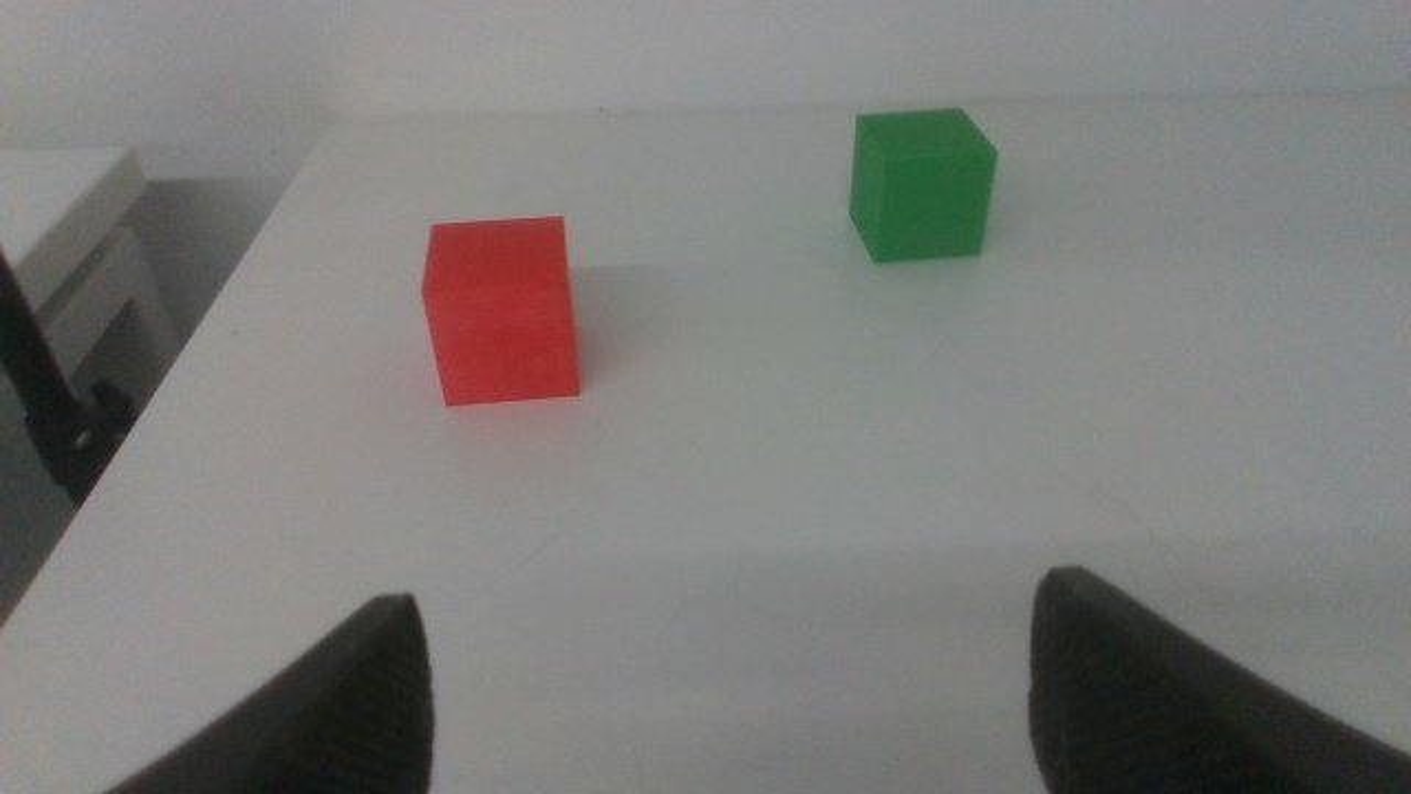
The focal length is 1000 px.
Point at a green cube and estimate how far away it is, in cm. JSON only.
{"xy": [922, 153], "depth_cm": 42.7}
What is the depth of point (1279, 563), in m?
0.299
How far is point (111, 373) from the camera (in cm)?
54.0
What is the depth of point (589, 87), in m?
0.599
